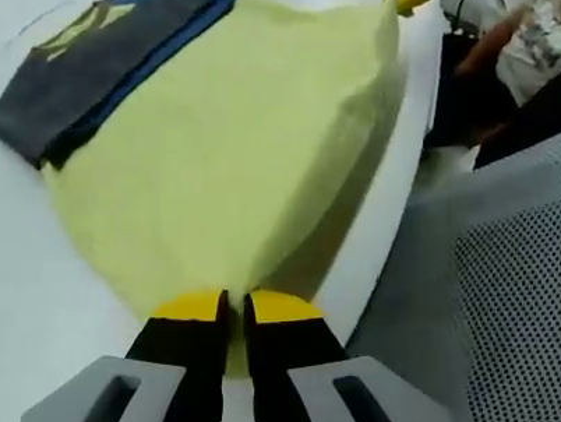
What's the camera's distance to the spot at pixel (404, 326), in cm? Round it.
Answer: 19 centimeters.
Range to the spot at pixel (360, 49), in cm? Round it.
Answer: 24 centimeters.
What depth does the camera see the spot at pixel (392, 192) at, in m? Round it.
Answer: 0.24 meters.
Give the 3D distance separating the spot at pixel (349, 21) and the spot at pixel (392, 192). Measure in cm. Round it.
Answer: 19 centimeters.
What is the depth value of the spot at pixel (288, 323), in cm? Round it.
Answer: 9 centimeters.
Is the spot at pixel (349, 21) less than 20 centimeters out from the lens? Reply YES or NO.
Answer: NO.
